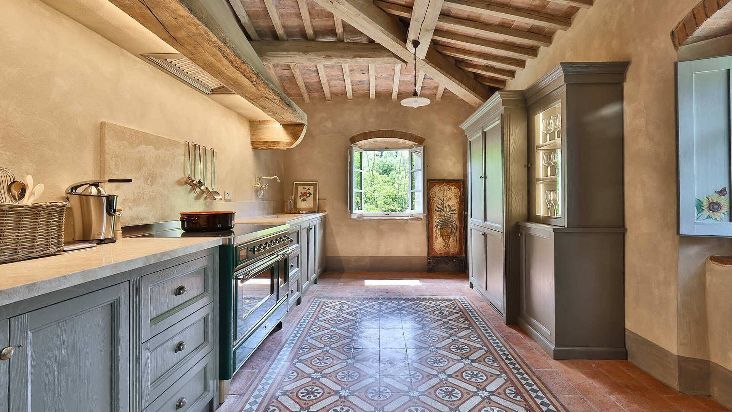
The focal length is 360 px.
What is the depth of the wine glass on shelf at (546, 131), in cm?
305.3
